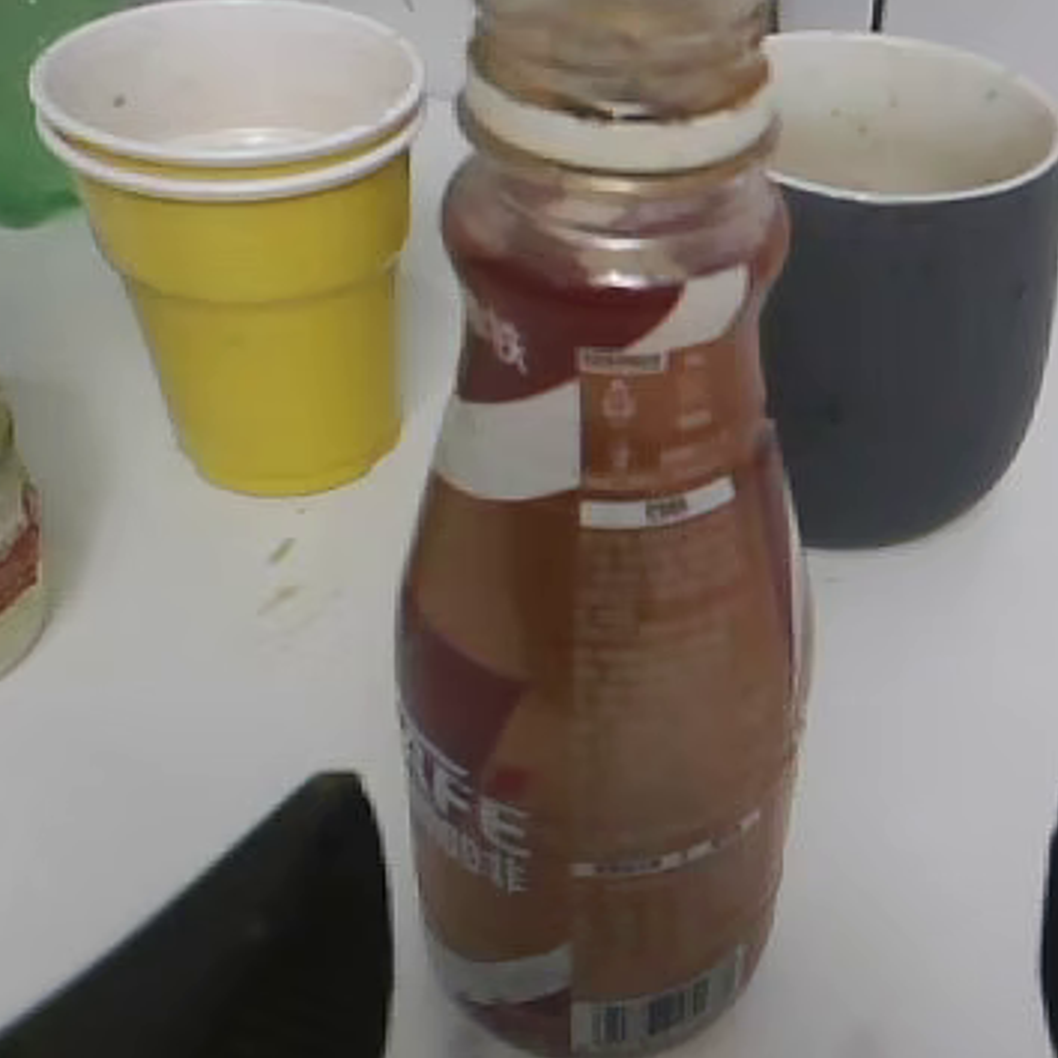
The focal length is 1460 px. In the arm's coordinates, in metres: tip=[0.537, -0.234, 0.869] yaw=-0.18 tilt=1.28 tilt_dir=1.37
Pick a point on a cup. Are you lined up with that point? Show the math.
Cup: at (919, 168)
Spot straight below the gripper: below the image
Error right in the image ≈ 0.051 m
Error up in the image ≈ 0.233 m
Image right, in the arm's axes = (cos(yaw), sin(yaw)) = (cos(-0.18), sin(-0.18)) = (0.984, -0.179)
Image up, in the arm's axes = (-sin(yaw), cos(yaw)) = (0.179, 0.984)
Move = error right × image right + error up × image up = 0.051 × (0.984, -0.179) + 0.233 × (0.179, 0.984) = (0.092, 0.220) m
Target = tip + move = (0.537, -0.234) + (0.092, 0.220) = (0.629, -0.014) m
Distance to move = √(0.092² + 0.220²) = 0.238 m
Lined up (within 0.02 m)? 0.238 ≥ 0.02, so no
